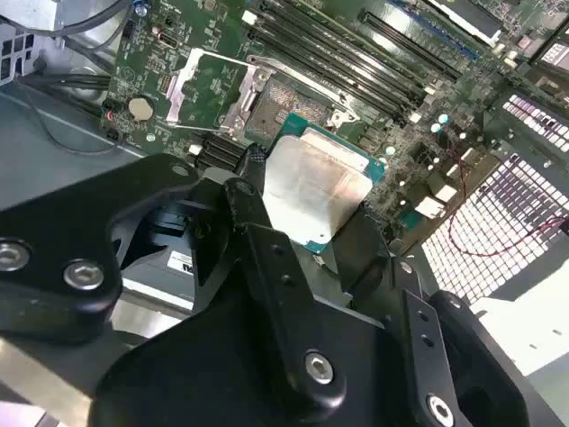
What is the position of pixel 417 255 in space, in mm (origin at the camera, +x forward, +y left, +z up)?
(336, -125, -39)

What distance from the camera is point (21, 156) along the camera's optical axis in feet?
0.83

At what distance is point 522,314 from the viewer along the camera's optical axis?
0.23 meters

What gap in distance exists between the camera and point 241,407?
0.188 ft

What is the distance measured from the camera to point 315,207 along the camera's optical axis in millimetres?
152

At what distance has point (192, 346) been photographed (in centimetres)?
6.3

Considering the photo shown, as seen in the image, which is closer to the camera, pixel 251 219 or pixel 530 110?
pixel 251 219

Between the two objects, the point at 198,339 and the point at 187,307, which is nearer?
the point at 198,339

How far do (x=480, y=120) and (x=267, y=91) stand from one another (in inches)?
7.18

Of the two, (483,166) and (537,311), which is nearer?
(537,311)

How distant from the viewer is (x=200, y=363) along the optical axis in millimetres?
60

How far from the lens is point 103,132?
0.32 meters

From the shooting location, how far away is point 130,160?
31.2cm

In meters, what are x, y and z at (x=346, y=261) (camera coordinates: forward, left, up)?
(0.143, -0.025, -0.019)

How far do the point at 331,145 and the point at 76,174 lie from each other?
0.702 ft

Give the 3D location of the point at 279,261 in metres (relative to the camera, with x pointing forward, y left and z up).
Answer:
(0.082, 0.001, -0.011)

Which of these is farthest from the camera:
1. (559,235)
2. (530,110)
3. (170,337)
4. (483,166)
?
(483,166)

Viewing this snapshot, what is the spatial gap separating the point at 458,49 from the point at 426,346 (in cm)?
26.3

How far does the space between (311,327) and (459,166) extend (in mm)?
289

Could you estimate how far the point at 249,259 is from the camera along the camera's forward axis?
8.1 cm

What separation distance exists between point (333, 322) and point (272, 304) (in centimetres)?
2.1

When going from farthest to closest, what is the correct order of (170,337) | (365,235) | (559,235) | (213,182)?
(559,235), (365,235), (213,182), (170,337)

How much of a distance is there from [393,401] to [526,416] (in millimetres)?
38
